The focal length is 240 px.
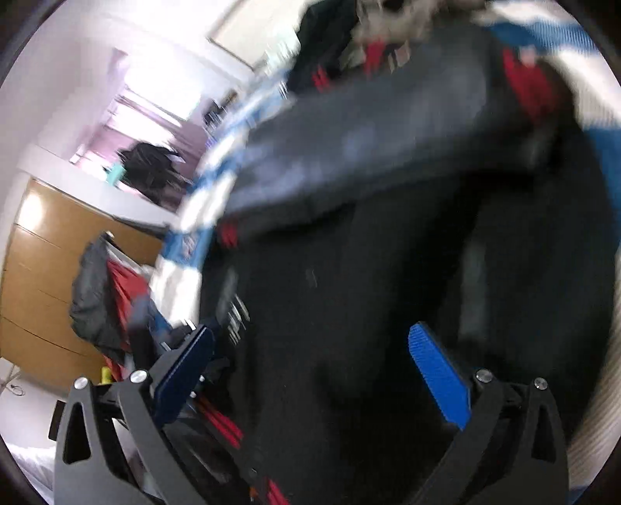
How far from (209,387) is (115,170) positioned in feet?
8.94

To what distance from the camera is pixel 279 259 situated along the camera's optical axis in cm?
26.4

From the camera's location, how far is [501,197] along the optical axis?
110 millimetres

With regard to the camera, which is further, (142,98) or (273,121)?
(142,98)

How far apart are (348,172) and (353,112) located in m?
0.08

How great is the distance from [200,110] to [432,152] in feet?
14.07

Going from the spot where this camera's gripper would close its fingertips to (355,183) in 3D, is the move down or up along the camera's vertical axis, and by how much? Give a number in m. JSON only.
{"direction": "up", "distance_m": 0.097}

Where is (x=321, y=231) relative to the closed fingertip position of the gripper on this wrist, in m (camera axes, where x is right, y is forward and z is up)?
(0.008, 0.099, 0.063)

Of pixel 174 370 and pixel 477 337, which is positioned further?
pixel 477 337

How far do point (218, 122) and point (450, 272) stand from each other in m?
2.17

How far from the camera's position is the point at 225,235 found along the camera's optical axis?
0.37 m

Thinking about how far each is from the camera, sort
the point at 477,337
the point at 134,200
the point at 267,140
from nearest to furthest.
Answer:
the point at 477,337 < the point at 267,140 < the point at 134,200

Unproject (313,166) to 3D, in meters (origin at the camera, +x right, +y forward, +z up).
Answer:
(0.002, 0.227, 0.093)

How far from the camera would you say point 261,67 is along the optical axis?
1.29 meters

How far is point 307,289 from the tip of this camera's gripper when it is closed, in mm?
81

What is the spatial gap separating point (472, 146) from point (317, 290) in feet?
0.53

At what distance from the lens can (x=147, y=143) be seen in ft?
6.50

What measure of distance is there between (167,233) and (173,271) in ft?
5.39

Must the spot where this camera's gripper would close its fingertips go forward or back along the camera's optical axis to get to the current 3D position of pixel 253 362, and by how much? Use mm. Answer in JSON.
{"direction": "forward", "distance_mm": 94}

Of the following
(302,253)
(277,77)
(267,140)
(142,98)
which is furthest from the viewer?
(142,98)

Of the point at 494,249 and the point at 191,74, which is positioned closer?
the point at 494,249

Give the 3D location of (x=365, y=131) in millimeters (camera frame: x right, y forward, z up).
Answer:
(47, 184, 113)

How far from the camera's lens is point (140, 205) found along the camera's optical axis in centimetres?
202.1

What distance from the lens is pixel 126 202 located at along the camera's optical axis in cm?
189.3

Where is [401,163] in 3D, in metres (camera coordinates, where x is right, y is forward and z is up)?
(0.062, 0.147, 0.066)

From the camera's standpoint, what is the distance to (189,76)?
4.890ft

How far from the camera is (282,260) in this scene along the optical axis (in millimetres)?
261
